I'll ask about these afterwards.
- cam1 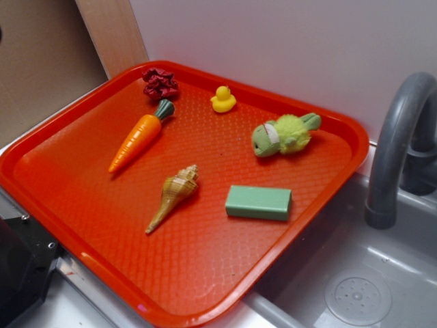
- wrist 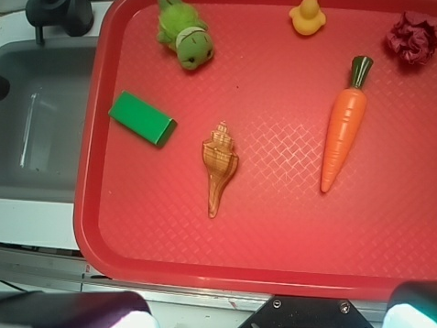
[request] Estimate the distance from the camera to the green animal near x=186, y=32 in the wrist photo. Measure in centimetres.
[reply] 27.2 centimeters
